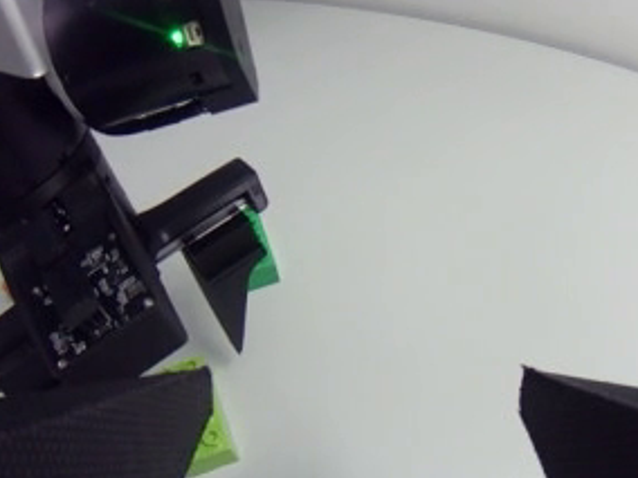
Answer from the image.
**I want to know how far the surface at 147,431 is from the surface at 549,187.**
14.9 inches

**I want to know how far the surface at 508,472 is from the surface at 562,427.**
6.9 inches

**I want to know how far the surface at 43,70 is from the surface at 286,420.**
8.5 inches

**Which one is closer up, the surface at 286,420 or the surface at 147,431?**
the surface at 147,431

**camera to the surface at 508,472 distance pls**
9.1 inches

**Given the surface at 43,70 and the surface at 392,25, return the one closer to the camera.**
the surface at 43,70

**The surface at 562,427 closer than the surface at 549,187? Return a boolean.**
true

